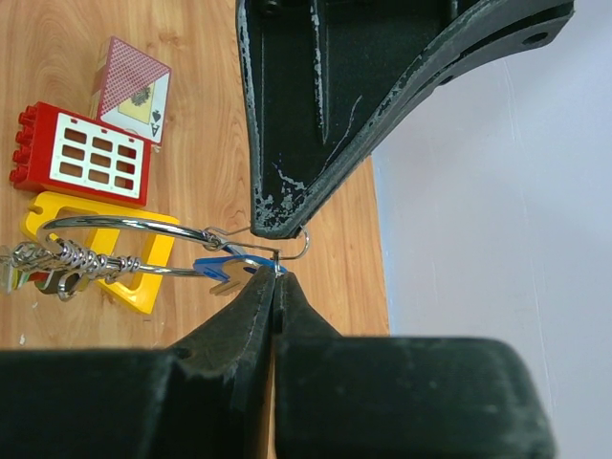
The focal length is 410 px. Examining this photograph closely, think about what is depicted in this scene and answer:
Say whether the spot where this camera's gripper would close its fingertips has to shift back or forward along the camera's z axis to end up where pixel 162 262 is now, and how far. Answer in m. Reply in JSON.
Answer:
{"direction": "forward", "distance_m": 0.236}

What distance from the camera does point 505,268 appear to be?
63.2 cm

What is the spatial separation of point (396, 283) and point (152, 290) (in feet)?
1.563

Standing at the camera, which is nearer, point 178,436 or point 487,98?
point 178,436

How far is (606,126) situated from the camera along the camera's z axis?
22.11 inches

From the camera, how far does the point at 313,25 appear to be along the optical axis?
4.72 inches

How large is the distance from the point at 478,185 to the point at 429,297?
20.2 centimetres

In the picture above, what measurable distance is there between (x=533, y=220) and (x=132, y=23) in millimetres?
584

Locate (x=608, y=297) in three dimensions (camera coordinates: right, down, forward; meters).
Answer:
(0.400, 0.091, 0.553)

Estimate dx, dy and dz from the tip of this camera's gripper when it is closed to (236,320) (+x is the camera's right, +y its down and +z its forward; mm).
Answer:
(-5, 4, -54)

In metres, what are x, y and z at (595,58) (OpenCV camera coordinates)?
(0.399, -0.236, 0.573)

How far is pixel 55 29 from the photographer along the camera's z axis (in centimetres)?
34.9

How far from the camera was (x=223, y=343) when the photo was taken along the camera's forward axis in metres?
0.080

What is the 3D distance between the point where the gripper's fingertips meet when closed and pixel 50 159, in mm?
249

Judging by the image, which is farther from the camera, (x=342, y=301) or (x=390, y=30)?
(x=342, y=301)

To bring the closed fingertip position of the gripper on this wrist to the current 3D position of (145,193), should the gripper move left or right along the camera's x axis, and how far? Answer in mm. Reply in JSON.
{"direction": "left", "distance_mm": 132}

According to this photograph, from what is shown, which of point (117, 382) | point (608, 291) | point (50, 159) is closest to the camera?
point (117, 382)

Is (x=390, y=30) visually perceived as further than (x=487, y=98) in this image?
No

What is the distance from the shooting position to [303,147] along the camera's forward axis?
13.0 cm

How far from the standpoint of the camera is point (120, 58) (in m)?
0.371

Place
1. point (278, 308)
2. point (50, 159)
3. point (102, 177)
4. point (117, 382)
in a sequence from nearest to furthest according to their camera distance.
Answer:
point (117, 382) → point (278, 308) → point (50, 159) → point (102, 177)

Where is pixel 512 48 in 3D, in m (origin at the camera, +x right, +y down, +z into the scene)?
(0.070, -0.062, 0.140)

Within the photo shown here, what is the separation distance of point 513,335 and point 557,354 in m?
0.058

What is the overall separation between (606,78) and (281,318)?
663mm

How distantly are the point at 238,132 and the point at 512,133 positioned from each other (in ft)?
1.379

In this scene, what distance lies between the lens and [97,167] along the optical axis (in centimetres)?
33.0

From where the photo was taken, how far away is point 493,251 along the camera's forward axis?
643 mm
